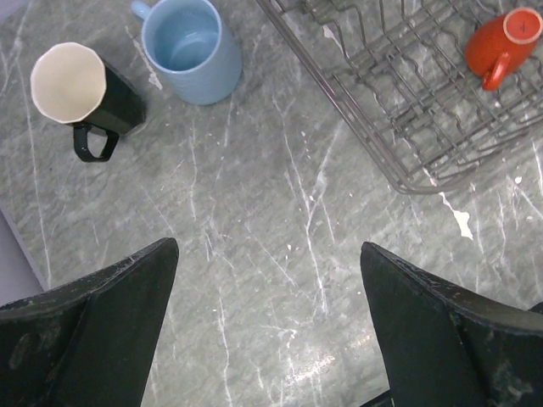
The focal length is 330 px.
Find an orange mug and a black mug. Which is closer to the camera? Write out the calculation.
Orange mug: at (502, 44), depth ≈ 34.6 cm
Black mug: at (78, 91), depth ≈ 38.2 cm
Depths: 34.6 < 38.2
Closer to the camera: orange mug
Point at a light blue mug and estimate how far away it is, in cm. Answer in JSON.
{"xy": [187, 40], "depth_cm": 43.2}
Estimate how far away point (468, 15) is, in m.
0.41
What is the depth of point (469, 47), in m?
0.39
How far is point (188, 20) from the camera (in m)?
0.40
